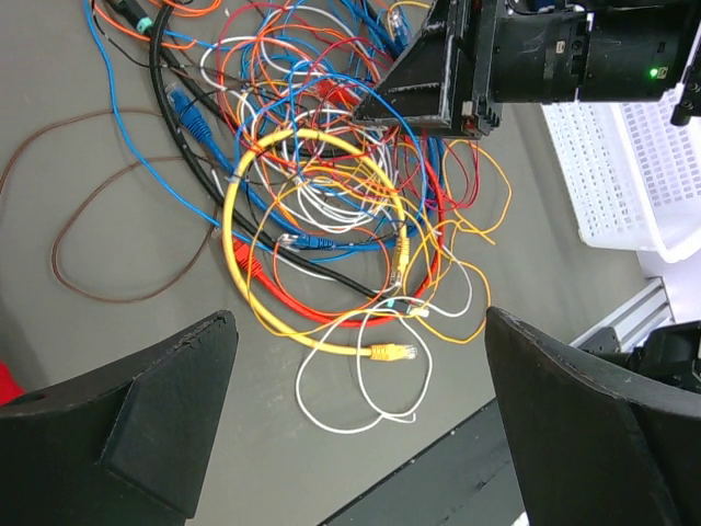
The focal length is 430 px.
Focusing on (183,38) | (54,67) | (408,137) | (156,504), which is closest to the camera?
(156,504)

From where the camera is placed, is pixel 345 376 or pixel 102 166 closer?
pixel 102 166

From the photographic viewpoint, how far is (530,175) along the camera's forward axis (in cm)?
54.7

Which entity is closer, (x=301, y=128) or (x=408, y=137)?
(x=301, y=128)

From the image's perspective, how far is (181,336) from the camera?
0.12 metres

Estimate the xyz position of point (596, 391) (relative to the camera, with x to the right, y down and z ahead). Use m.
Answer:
(0.045, 0.024, 0.079)

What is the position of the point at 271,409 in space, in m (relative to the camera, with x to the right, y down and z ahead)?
(-0.061, 0.105, 0.308)

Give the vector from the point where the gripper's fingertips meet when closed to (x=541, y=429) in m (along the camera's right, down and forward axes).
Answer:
(0.044, 0.021, -0.047)

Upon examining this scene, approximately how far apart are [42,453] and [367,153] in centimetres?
34.0

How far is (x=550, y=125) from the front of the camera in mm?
576

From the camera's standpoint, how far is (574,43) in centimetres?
25.9

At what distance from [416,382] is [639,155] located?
568mm

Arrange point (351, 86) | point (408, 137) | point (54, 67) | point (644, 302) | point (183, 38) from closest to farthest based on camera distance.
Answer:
point (54, 67) → point (183, 38) → point (351, 86) → point (408, 137) → point (644, 302)

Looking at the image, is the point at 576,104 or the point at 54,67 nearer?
the point at 54,67

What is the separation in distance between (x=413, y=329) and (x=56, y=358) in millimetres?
271

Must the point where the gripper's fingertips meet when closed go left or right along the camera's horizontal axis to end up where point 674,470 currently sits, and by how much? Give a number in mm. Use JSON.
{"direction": "right", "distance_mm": 43}

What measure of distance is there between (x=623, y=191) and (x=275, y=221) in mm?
424

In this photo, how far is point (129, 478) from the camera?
82 mm

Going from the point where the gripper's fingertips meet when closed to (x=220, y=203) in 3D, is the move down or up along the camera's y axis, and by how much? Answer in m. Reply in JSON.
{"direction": "up", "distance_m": 0.062}

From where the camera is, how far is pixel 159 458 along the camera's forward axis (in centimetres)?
9.4

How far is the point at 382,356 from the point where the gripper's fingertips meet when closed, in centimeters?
21.8

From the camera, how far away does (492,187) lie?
49.8 cm

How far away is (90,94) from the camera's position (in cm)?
27.5

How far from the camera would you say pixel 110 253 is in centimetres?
26.7

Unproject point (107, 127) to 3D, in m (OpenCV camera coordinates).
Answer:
(-0.163, -0.089, 0.277)

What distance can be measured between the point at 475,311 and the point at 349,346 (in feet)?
0.53

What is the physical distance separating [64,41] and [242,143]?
0.12 m
